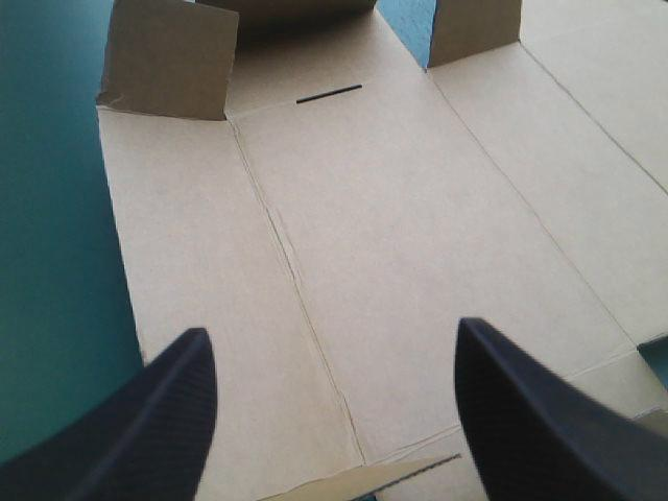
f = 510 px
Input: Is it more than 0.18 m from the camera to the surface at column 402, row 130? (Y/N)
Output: Y
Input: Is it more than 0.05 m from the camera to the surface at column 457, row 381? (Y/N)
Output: Y
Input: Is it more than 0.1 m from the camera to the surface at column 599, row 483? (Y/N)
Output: N
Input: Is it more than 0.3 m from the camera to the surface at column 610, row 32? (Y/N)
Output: Y
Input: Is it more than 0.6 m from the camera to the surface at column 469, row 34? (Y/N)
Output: N
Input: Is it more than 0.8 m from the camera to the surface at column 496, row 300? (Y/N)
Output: N
